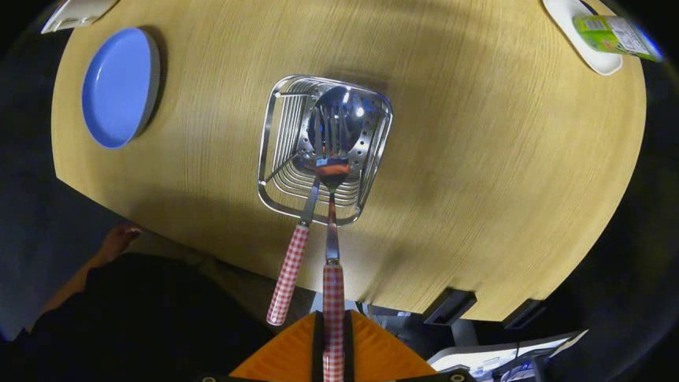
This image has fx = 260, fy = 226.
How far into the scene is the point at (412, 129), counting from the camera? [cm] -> Around 23.0 cm.
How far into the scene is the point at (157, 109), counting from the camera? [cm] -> Around 25.4 cm.
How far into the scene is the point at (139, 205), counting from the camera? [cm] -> Around 33.1 cm.
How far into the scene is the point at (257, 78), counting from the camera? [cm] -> Around 22.7 cm.
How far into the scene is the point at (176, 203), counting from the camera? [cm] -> Around 31.1 cm.
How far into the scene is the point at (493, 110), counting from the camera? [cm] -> Around 20.7 cm.
